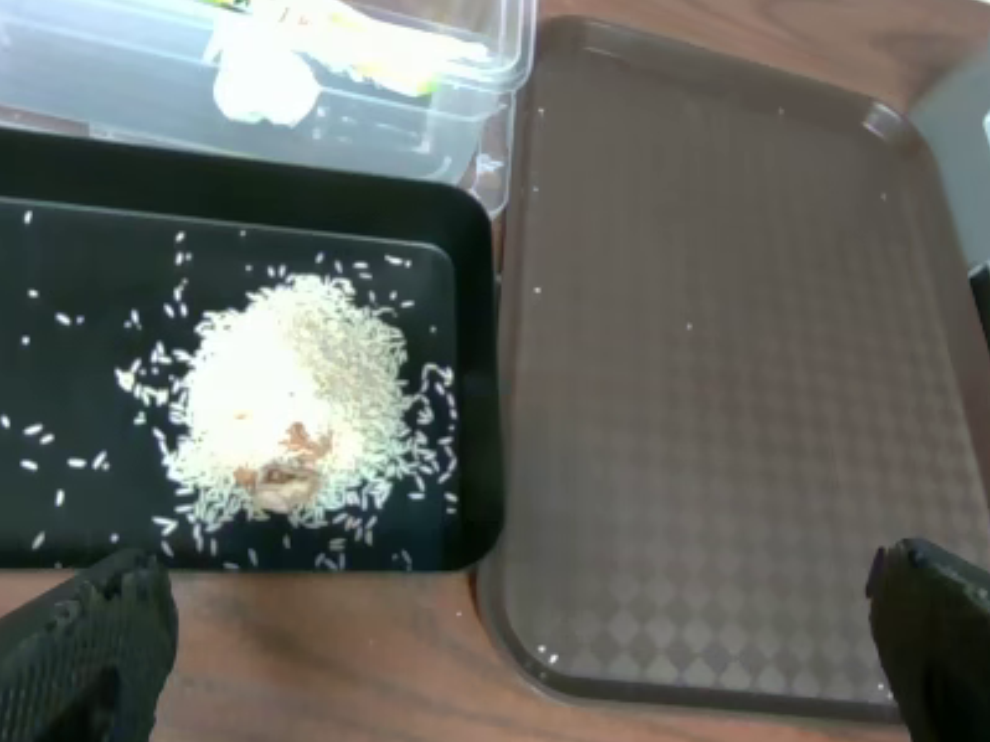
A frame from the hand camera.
Input: distance left right from fingers to the brown tray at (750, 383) (centimeters)?
Output: Best guess: 12 centimeters right.
Input: Would the brown tray remain out ahead of the end effector after it moves 71 centimeters forward?
Output: Nope.
